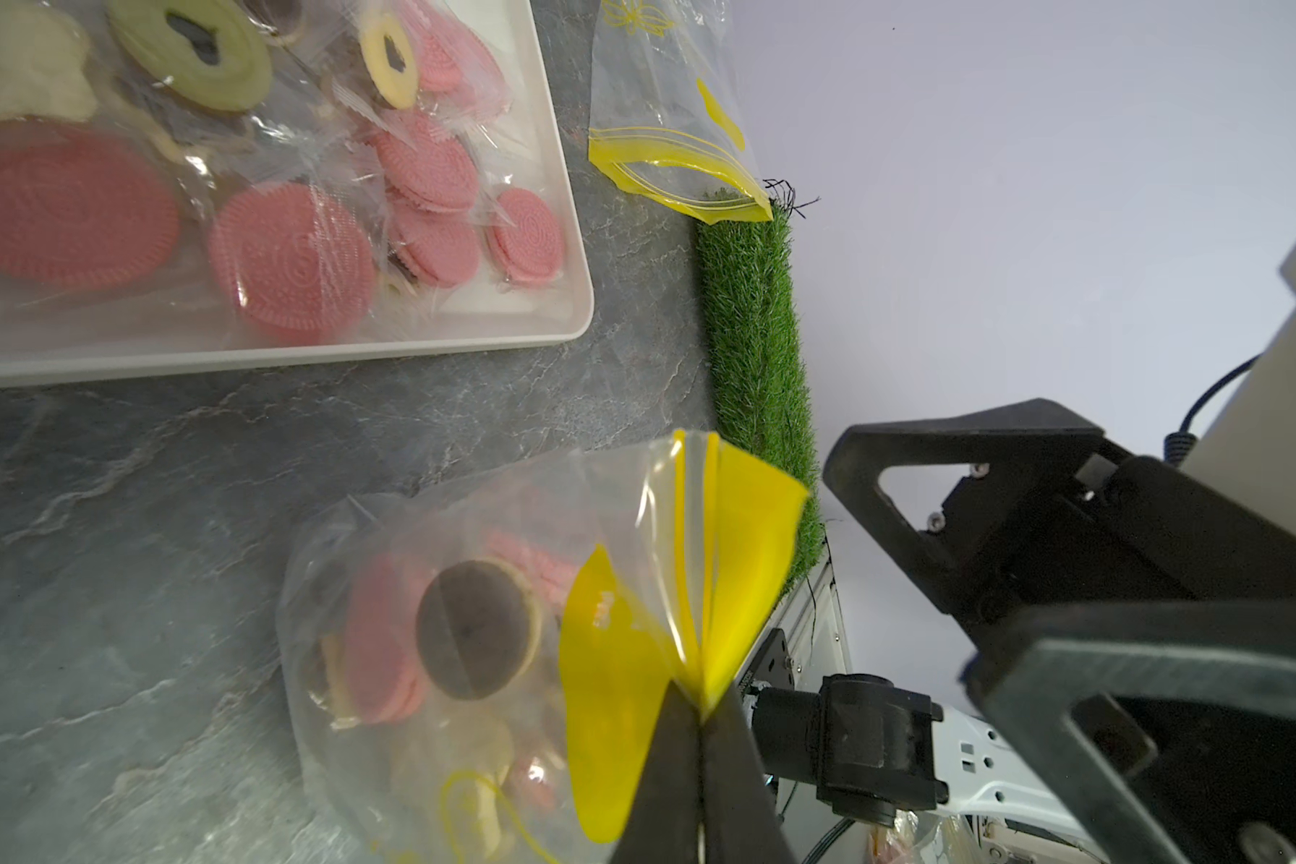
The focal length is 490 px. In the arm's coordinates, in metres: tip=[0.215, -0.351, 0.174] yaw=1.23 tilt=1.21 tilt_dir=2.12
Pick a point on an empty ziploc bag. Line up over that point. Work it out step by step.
Empty ziploc bag: pixel (664, 150)
Going straight down, the gripper lands at: (688, 704)
Gap right in the picture: about 0.124 m (measured parallel to the ground, though from here the point appears left of the landing spot)
Gap up in the picture: about 0.304 m
Picture right, in the arm's axes = (cos(yaw), sin(yaw)) = (cos(1.23), sin(1.23)) = (0.334, 0.942)
Picture up, in the arm's axes = (-sin(yaw), cos(yaw)) = (-0.942, 0.334)
Move = gap right * picture right + gap up * picture up = 0.124 * (0.334, 0.942) + 0.304 * (-0.942, 0.334) = (-0.245, 0.218) m
Target = tip + move = (0.215, -0.351) + (-0.245, 0.218) = (-0.030, -0.133) m
Length of the move = sqrt((-0.245)^2 + 0.218^2) = 0.328 m
Already lined up (within 0.02 m)? 0.328 >= 0.02, so no
